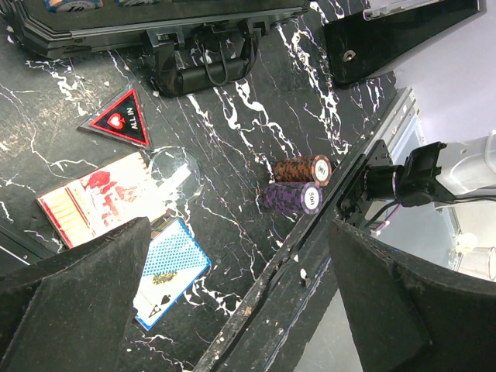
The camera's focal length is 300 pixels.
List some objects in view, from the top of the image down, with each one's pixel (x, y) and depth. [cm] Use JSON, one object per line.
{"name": "black plastic case", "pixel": [164, 27], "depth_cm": 26.6}
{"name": "black triangular all-in button", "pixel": [122, 118], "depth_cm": 28.7}
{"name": "orange poker chip stack", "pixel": [318, 169], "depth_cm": 37.7}
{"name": "clear plastic disc", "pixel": [178, 175], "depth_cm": 32.9}
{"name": "purple poker chip stack", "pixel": [288, 197], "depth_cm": 37.1}
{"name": "red playing card box", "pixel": [83, 210], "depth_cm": 25.2}
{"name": "blue playing card box", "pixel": [174, 260], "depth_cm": 30.4}

